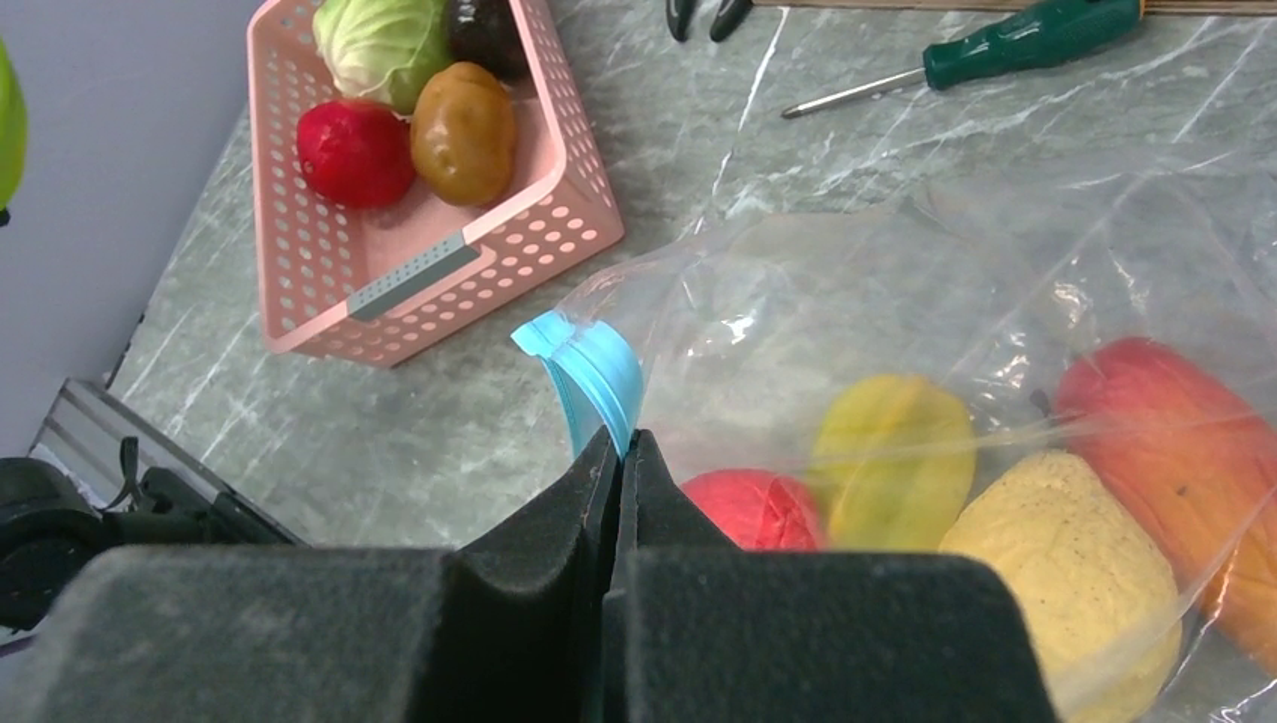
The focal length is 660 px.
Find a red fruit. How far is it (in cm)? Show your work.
Position in the image: (353, 136)
Opposite edges: (347, 100), (362, 207)
Size in pixels = √((362 − 347)² + (207 − 100)²) = 108 px
True size ≈ 6.9 cm
Distance = focal length × true size / size in pixels = 660 × 6.9 / 108 = 42.2 cm
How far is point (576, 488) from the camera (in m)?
0.103
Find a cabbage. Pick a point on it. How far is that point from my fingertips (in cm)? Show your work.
Where the fingertips would meet: at (625, 440), depth ≈ 14.9 cm
Cabbage: at (378, 36), depth ≈ 41.9 cm
Ahead = object depth − fingertip depth = 41.9 − 14.9 = 27.0 cm
Right of the fingertips ≈ -17.0 cm
Down from the fingertips ≈ -22.7 cm
Distance = √(ahead² + right² + down²) = √(27.0² + (-17.0)² + (-22.7)²) = 39.2 cm
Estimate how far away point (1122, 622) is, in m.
0.212
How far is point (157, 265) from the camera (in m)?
0.642
